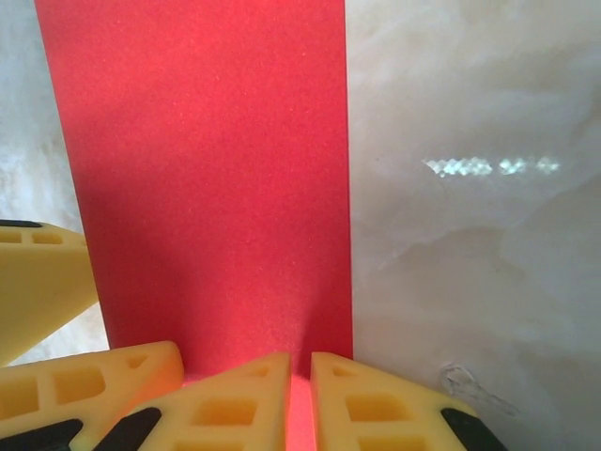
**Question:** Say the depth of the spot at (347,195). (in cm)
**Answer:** About 7.7 centimeters.

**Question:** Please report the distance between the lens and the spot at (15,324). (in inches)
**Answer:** About 4.9 inches.

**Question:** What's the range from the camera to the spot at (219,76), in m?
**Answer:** About 0.084 meters.

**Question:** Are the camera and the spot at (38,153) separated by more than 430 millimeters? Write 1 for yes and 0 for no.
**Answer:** 0

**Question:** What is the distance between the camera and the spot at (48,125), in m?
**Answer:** About 0.175 meters.

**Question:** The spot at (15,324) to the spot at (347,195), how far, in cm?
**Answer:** About 12.3 centimeters.

